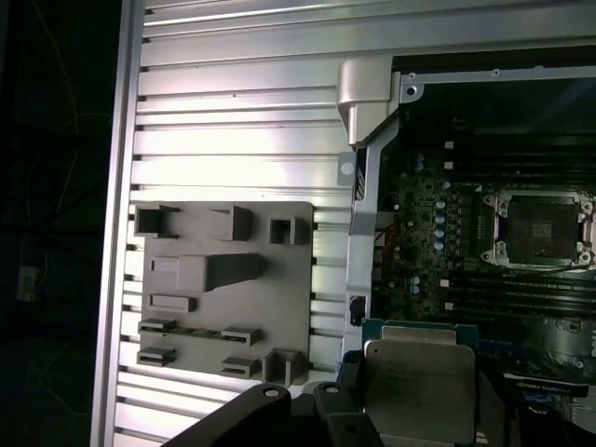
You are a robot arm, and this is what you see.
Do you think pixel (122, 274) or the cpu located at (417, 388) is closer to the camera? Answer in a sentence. The cpu located at (417, 388) is closer.
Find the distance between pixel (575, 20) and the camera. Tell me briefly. 35.3 centimetres or so.
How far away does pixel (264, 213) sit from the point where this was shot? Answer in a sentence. It's roughly 42.2 centimetres from the lens.
